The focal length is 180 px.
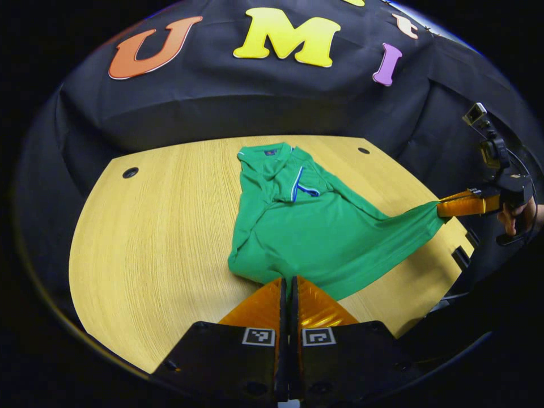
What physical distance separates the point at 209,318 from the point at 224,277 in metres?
0.073

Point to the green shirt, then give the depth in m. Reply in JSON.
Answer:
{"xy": [309, 226], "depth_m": 0.314}

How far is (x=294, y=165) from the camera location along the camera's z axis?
0.443 metres

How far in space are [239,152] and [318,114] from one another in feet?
1.208

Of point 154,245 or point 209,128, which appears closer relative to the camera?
point 154,245

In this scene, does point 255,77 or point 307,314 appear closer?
point 307,314

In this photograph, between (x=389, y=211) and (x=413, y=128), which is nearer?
(x=389, y=211)

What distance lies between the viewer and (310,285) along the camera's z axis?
4.90 inches

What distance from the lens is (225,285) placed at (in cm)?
22.8

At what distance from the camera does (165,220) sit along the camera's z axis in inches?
11.98

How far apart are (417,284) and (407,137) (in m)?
0.984

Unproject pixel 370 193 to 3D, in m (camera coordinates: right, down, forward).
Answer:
(0.251, -0.031, 0.411)

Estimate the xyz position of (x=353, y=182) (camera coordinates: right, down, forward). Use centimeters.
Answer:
(21.3, -6.5, 43.9)

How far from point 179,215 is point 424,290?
1.655 ft

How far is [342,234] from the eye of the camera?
0.304 meters

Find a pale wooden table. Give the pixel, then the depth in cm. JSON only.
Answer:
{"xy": [157, 237], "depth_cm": 27.4}

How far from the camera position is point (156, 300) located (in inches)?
7.48

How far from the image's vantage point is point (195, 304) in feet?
0.655

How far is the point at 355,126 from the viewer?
682 millimetres
